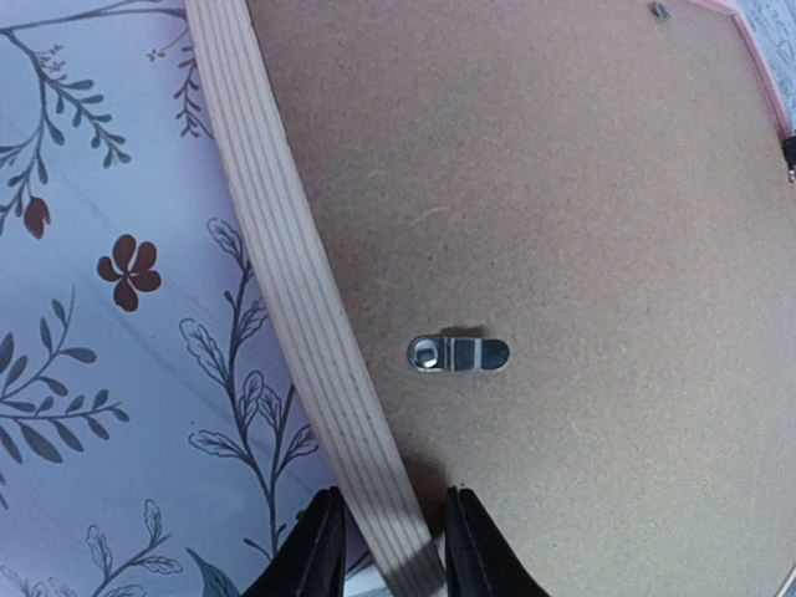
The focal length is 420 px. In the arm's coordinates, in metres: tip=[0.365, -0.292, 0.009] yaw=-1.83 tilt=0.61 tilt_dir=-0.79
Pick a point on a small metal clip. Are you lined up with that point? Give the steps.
Small metal clip: at (432, 353)
Spot straight below the gripper: (395, 506)
Gap right in the picture: about 0.012 m
Gap up in the picture: about 0.037 m
Picture right, in the arm's axes = (cos(yaw), sin(yaw)) = (cos(-1.83), sin(-1.83)) = (-0.256, -0.967)
Picture up, in the arm's axes = (-sin(yaw), cos(yaw)) = (0.967, -0.256)
Move = gap right * picture right + gap up * picture up = 0.012 * (-0.256, -0.967) + 0.037 * (0.967, -0.256) = (0.033, -0.021) m
Goal = tip + move = (0.365, -0.292) + (0.033, -0.021) = (0.398, -0.313) m
Distance to move = sqrt(0.033^2 + (-0.021)^2) = 0.039 m
Lined up (within 0.02 m)? 0.039 >= 0.02, so no
